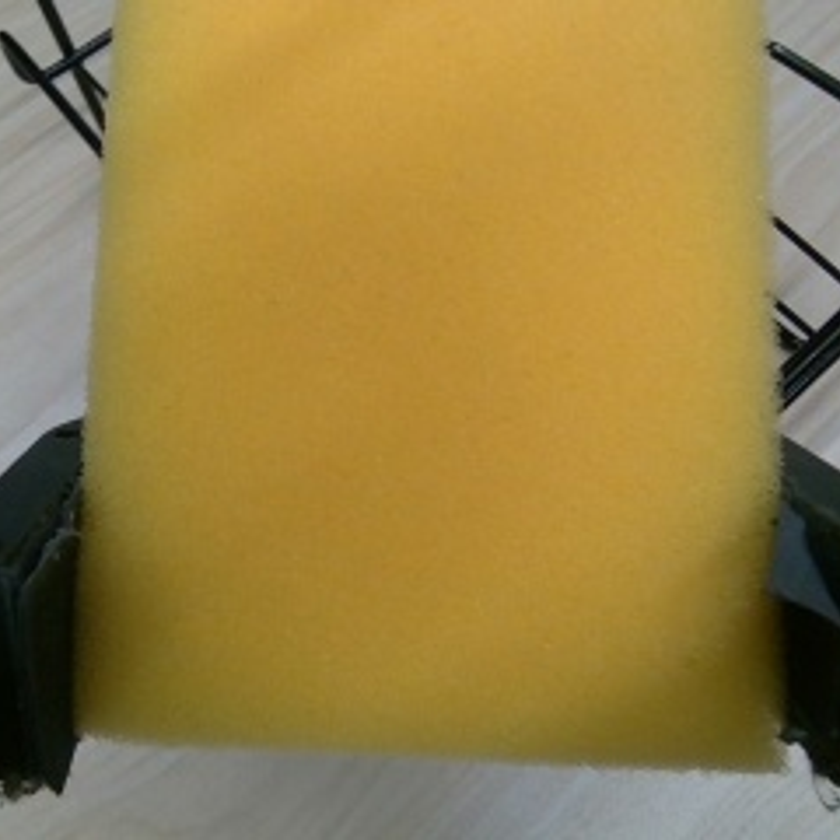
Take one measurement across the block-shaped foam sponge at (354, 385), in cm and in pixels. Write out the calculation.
Actual size ≈ 6.9 cm
Opposite edges: (92, 385), (775, 385)
Apparent size = 775 - 92 = 683 px
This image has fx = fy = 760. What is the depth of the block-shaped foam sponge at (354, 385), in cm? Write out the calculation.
Depth = focal length × actual size / apparent size = 760 × 6.9 / 683 = 7.7 cm
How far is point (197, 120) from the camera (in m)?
0.078
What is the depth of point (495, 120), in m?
0.076
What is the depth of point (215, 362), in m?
0.076
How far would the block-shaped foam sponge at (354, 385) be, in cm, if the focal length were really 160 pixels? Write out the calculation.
Depth = focal length × actual size / apparent size = 160 × 6.9 / 683 = 1.6 cm
